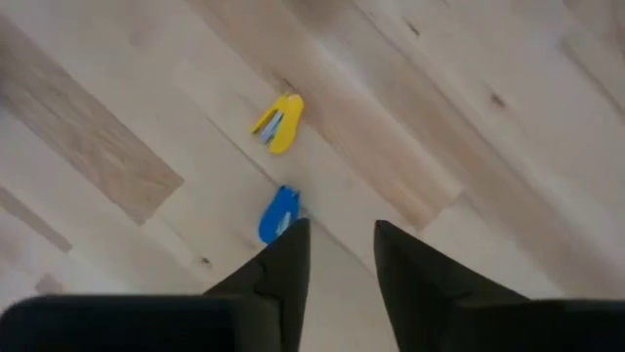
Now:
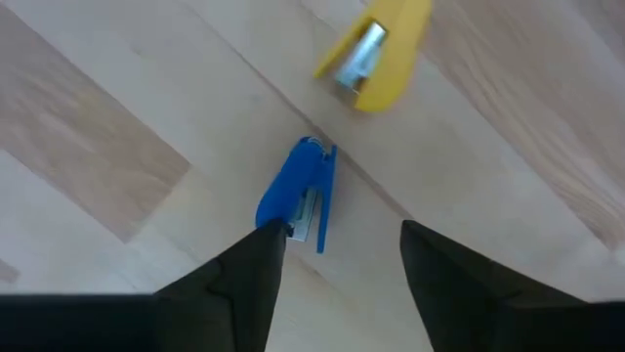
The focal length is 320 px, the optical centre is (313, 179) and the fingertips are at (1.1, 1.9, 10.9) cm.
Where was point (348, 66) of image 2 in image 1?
[266, 129]
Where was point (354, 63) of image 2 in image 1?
[269, 128]
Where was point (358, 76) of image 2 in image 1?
[270, 135]
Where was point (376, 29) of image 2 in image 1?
[279, 114]
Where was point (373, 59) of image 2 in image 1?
[278, 127]
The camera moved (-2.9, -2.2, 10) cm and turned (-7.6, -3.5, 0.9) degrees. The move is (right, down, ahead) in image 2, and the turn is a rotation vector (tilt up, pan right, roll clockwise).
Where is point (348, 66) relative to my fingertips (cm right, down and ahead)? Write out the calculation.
Same point in image 1: (266, 129)
Lens distortion: small
Corrected for the turn = (266, 129) rotated by (7.6, 3.5, -0.9) degrees = (284, 85)
Disparity in x = 284 - 348 = -64 px
Pixels from centre = 284 - 313 = -29 px
Depth = (focal length * move right - pixels from centre * move ahead) / disparity = (320 * (-2.9) - (-29) * 10) / (-64) = (-928 - (-290)) / (-64) = -638 / (-64) = 10.0 cm
Right of the camera = (x - centre x) * depth / focal length = (348 - 313) * 10.0 / 320 = 1.1 cm
Down from the camera = (y - centre y) * depth / focal length = (66 - 179) * 10.0 / 320 = -3.5 cm
Offset = (right, down, depth) - fingertips = (1.1, -3.5, 10.0) - (1.1, 1.9, 10.9) = (0.0, -5.4, -0.9) cm
Between the fingers? no
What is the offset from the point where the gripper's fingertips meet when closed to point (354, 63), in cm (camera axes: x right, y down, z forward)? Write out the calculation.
Same point in image 1: (269, 128)
Lens distortion: small
Corrected for the turn = (269, 128) rotated by (7.6, 3.5, -0.9) degrees = (287, 84)
Disparity in x = 287 - 354 = -67 px
Pixels from centre = 287 - 313 = -26 px
Depth = (focal length * move right - pixels from centre * move ahead) / disparity = (320 * (-2.9) - (-26) * 10) / (-67) = (-928 - (-260)) / (-67) = -668 / (-67) = 10.0 cm
Right of the camera = (x - centre x) * depth / focal length = (354 - 313) * 10.0 / 320 = 1.3 cm
Down from the camera = (y - centre y) * depth / focal length = (63 - 179) * 10.0 / 320 = -3.6 cm
Offset = (right, down, depth) - fingertips = (1.3, -3.6, 10.0) - (1.1, 1.9, 10.9) = (0.2, -5.5, -0.9) cm
Between the fingers? no
